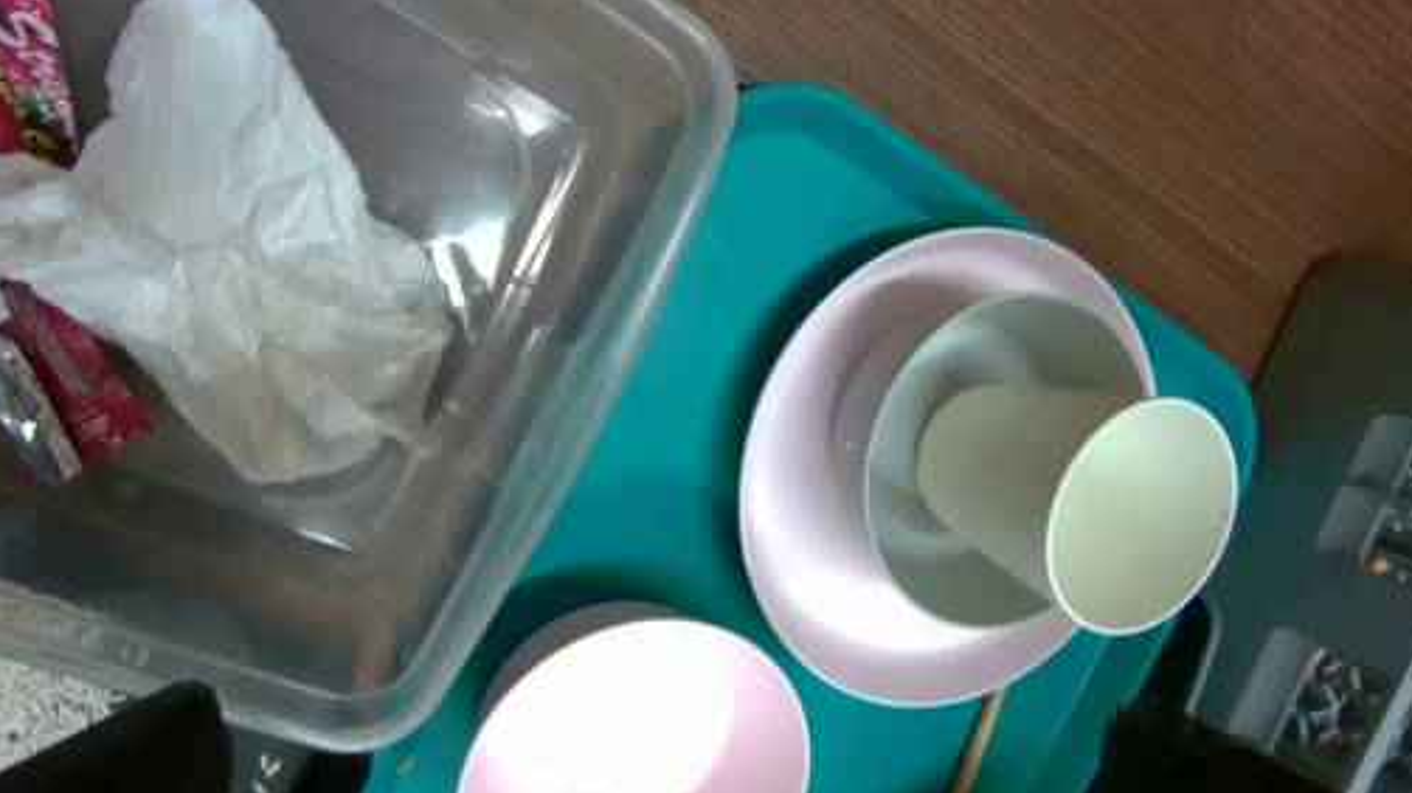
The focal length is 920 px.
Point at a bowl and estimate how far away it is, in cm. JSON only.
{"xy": [639, 757], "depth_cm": 33.7}
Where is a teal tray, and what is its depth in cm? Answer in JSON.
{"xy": [831, 187], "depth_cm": 33.3}
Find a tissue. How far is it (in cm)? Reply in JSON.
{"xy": [201, 240], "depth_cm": 24.0}
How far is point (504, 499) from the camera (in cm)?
21.9
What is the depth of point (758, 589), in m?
0.328
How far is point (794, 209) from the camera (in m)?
0.329
